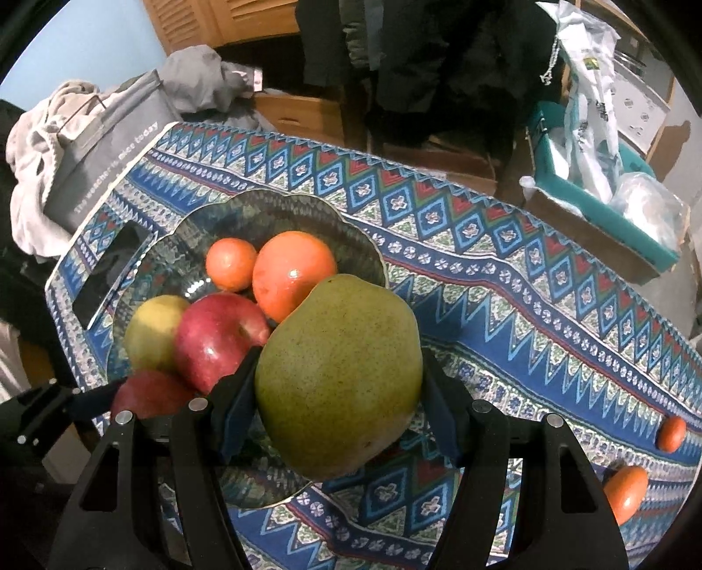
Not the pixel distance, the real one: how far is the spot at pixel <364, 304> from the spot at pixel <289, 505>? 17 cm.
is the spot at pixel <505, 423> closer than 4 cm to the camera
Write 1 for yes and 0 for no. 0
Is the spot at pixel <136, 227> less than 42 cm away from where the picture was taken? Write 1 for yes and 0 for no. 1
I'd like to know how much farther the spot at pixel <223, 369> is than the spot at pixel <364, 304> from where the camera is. 5 cm.
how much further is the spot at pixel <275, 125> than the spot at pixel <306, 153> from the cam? 49 cm.
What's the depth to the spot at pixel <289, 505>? 14 cm.
